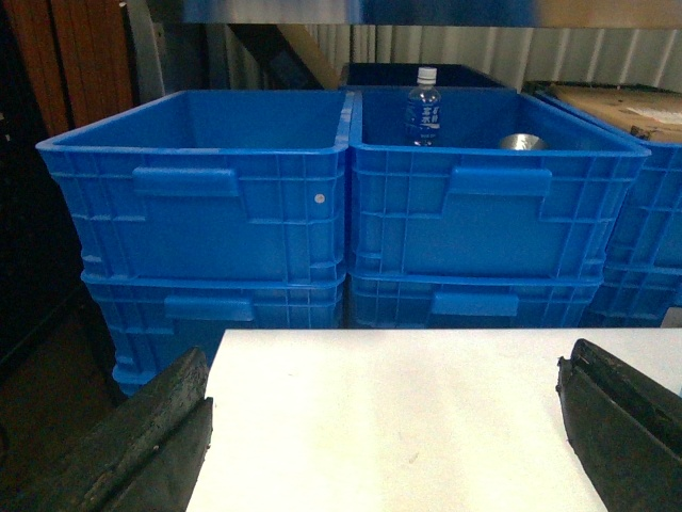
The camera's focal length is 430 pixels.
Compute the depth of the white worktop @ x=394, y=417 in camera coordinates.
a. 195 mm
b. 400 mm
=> b. 400 mm
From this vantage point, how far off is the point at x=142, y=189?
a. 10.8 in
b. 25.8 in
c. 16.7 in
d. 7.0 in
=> c. 16.7 in
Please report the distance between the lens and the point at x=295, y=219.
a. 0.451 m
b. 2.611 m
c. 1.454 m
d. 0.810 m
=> a. 0.451 m
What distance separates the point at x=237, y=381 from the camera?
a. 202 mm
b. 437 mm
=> b. 437 mm
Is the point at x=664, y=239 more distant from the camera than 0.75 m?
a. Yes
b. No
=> b. No
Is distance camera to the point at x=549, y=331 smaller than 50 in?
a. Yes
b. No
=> a. Yes
